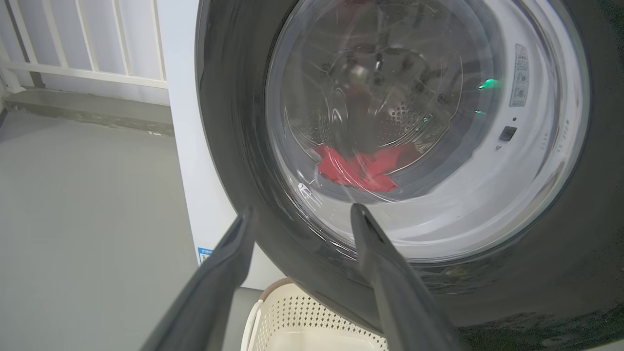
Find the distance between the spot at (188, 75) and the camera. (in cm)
~28.9 centimeters
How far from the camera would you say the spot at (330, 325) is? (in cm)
~47.9 centimeters
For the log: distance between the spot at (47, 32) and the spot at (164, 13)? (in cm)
~111.5 centimeters
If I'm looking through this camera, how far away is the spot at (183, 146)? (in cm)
~34.7 centimeters
